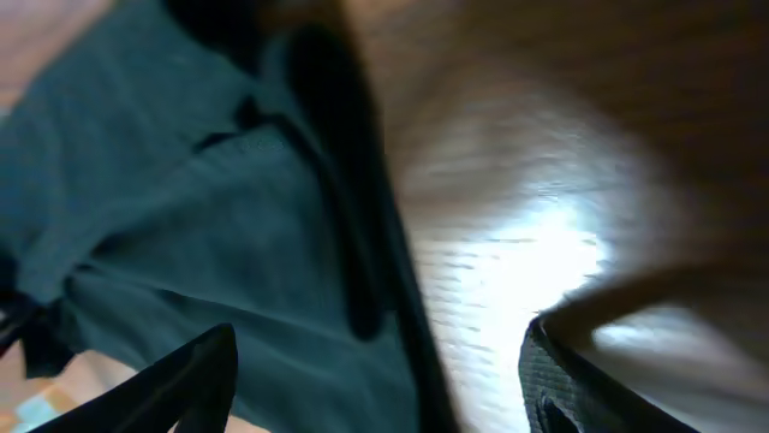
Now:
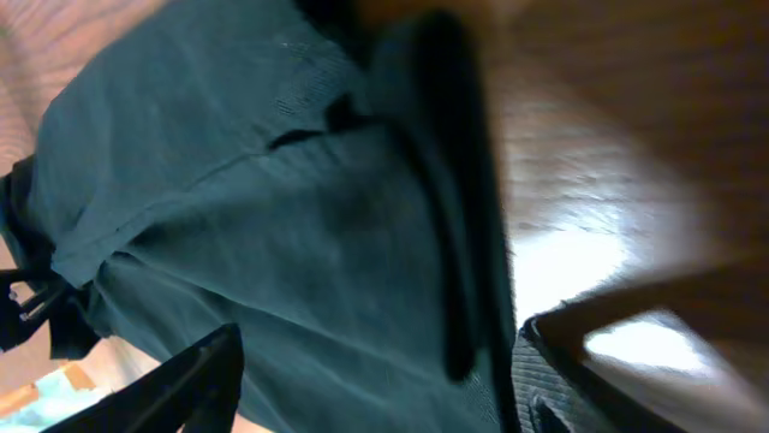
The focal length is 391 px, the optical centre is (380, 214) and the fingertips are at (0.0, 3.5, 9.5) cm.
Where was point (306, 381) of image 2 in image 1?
[260, 365]
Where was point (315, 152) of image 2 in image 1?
[231, 151]
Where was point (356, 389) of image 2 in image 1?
[301, 365]
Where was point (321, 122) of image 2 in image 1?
[231, 124]
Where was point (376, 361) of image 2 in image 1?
[311, 335]
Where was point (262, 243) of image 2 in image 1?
[203, 239]
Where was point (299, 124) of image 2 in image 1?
[214, 128]
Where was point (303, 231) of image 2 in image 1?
[234, 223]
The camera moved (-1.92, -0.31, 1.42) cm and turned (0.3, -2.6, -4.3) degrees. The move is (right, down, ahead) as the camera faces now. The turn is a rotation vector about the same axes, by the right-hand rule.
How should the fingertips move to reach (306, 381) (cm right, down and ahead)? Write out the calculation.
In image 1: (260, 365)
Lens distortion: small
Corrected for the turn = (260, 365) rotated by (-0.3, 2.6, 4.3) degrees = (268, 357)
Parallax in x = 268 − 306 = -38 px
Pixels from centre = 268 − 380 = -112 px
Depth = (focal length × move right − pixels from centre × move ahead) ÷ parallax = (391 × (-1.92) − (-112) × 1.42) ÷ (-38) = (-750.72 − (-159.04)) ÷ (-38) = -591.68 ÷ (-38) = 15.6 cm
Right of the camera = (x − centre x) × depth ÷ focal length = (306 − 380) × 15.6 ÷ 391 = -3.0 cm
Down from the camera = (y − centre y) × depth ÷ focal length = (381 − 214) × 15.6 ÷ 391 = 6.7 cm
Offset = (right, down, depth) − fingertips = (-3.0, 6.7, 15.6) − (0.0, 3.5, 9.5) = (-3.0, 3.2, 6.1) cm
Between the fingers? no
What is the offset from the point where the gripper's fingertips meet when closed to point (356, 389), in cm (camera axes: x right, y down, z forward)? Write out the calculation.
In image 1: (301, 365)
Lens distortion: small
Corrected for the turn = (301, 365) rotated by (-0.3, 2.6, 4.3) degrees = (308, 360)
Parallax in x = 308 − 356 = -48 px
Pixels from centre = 308 − 380 = -72 px
Depth = (focal length × move right − pixels from centre × move ahead) ÷ parallax = (391 × (-1.92) − (-72) × 1.42) ÷ (-48) = (-750.72 − (-102.24)) ÷ (-48) = -648.48 ÷ (-48) = 13.5 cm
Right of the camera = (x − centre x) × depth ÷ focal length = (356 − 380) × 13.5 ÷ 391 = -0.8 cm
Down from the camera = (y − centre y) × depth ÷ focal length = (389 − 214) × 13.5 ÷ 391 = 6.0 cm
Offset = (right, down, depth) − fingertips = (-0.8, 6.0, 13.5) − (0.0, 3.5, 9.5) = (-0.8, 2.5, 4.0) cm
Between the fingers? no
